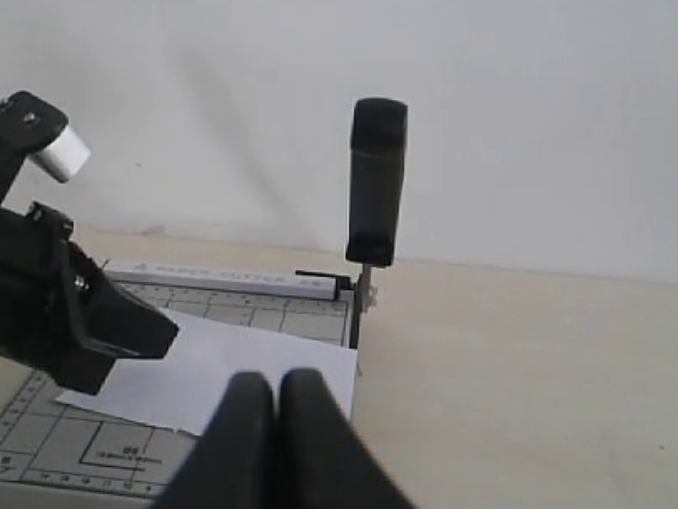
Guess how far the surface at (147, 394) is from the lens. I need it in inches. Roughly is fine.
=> 18 inches
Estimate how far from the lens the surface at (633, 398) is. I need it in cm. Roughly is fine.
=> 55 centimetres
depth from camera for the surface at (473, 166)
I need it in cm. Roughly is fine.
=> 67 centimetres
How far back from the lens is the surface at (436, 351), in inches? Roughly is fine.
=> 23 inches
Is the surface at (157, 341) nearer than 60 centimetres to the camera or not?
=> Yes
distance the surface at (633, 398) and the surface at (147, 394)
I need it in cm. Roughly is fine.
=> 31 centimetres
